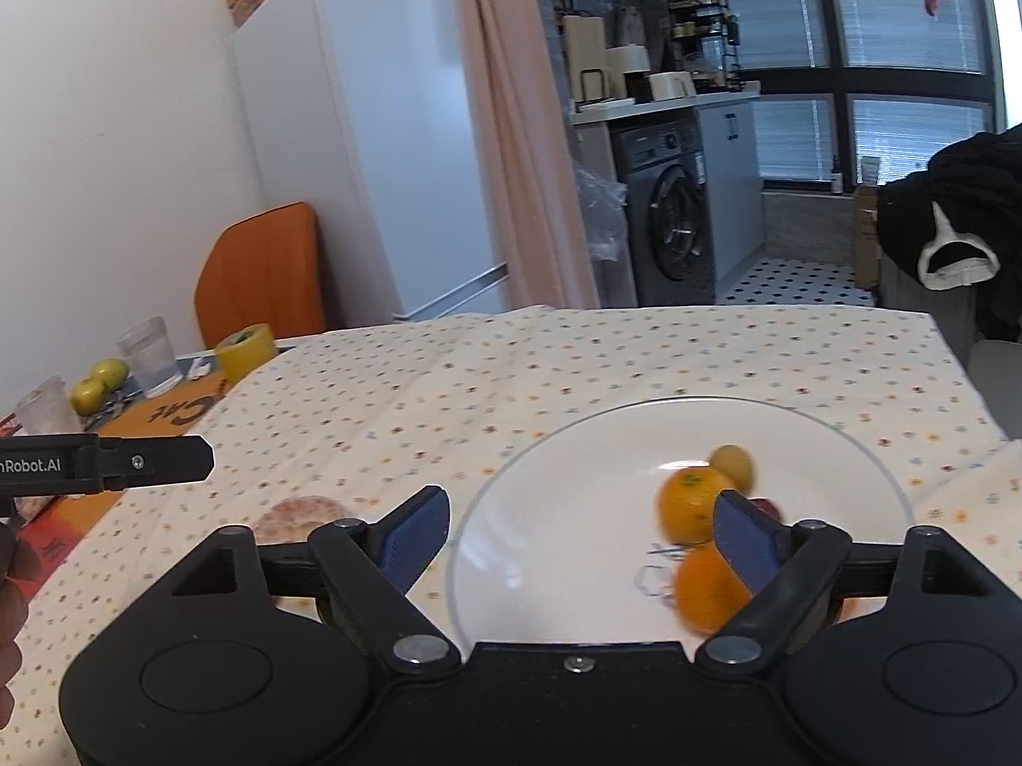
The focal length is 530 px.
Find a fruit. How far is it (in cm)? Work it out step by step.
Pixel: (688, 495)
Edges: (671, 541), (709, 467)
Apparent size = sqrt((709 - 671)^2 + (541 - 467)^2) = 83 px
Physical size: about 4.0 cm
Depth = focal length * physical size / apparent size = 530 * 4.0 / 83 = 25.5 cm
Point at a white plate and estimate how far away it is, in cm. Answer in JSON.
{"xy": [561, 552], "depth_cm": 25.7}
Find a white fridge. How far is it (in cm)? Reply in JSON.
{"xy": [351, 60], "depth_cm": 85.6}
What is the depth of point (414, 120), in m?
1.01
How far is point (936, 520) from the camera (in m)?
0.22
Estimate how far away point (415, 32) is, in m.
0.95
